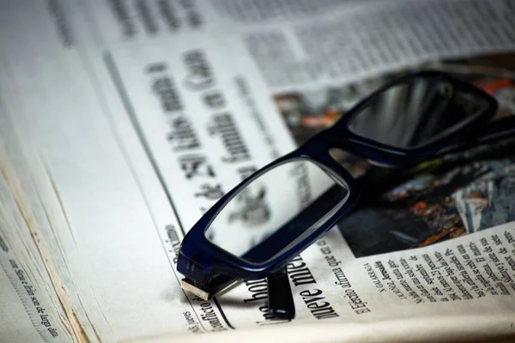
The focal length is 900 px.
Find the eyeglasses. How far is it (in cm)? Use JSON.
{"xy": [324, 182], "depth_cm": 30.6}
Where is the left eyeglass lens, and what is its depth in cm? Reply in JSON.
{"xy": [277, 211], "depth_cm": 30.3}
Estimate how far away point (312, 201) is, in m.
0.30
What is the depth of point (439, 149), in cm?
30.8
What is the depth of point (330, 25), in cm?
38.6
